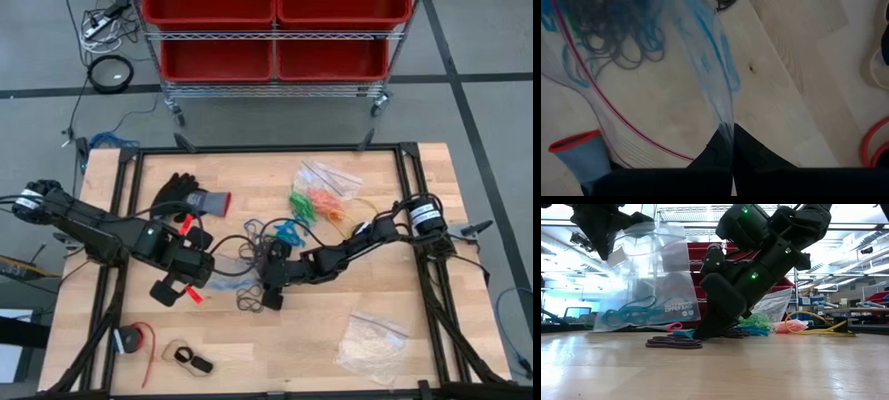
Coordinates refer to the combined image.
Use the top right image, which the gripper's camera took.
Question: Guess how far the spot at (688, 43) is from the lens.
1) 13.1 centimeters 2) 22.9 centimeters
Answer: 2

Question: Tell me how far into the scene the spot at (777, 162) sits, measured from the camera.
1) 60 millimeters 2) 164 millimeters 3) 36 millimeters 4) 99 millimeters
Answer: 1

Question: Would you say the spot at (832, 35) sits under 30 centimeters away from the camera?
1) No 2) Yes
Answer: 2

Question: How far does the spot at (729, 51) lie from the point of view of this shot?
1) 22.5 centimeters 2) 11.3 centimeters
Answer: 1

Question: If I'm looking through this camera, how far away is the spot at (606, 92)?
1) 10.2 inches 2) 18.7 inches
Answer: 1

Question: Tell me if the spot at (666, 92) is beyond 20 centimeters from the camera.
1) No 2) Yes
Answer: 2

